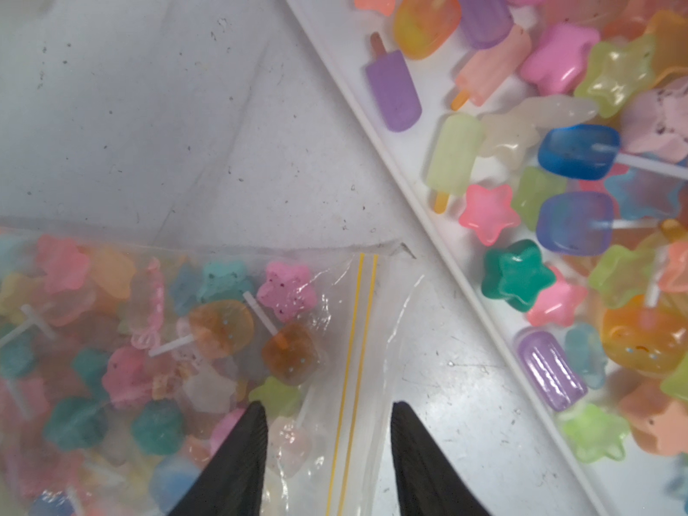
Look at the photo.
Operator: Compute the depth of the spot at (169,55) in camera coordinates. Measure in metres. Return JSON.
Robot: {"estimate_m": 0.126}
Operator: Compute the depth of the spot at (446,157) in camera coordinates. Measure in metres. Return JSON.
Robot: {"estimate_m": 0.113}
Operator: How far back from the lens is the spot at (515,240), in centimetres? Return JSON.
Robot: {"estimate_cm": 10.9}
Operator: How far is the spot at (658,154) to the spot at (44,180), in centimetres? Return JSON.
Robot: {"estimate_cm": 24.9}
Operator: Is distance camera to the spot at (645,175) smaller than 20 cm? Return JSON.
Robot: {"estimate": true}
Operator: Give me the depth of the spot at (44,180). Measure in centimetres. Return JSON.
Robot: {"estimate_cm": 13.6}
